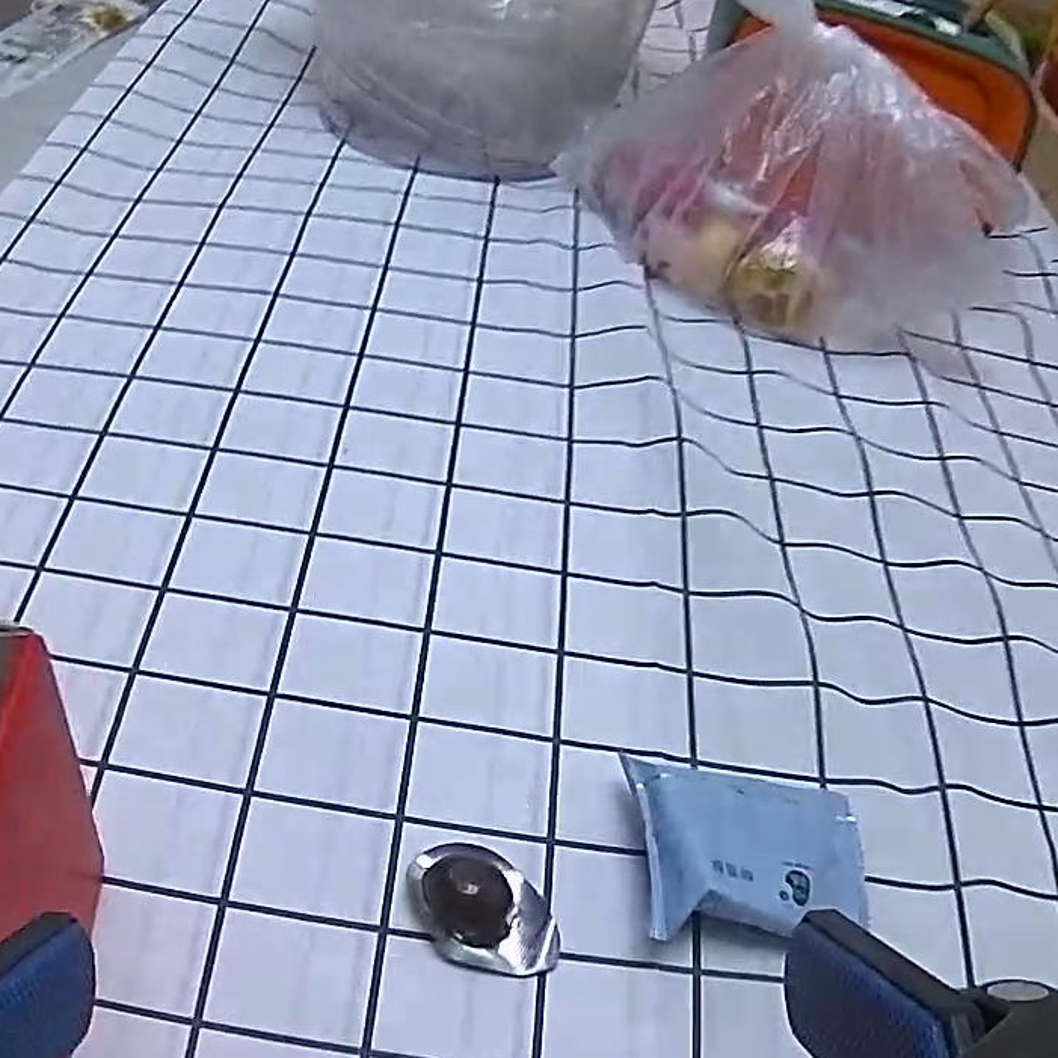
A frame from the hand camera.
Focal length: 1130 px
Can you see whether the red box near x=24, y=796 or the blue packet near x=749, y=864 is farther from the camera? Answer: blue packet
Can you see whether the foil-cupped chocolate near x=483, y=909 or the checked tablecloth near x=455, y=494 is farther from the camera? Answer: checked tablecloth
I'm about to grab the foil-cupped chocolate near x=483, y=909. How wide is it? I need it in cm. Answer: 3.3
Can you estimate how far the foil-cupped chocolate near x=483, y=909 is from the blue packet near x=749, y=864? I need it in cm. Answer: 8.0
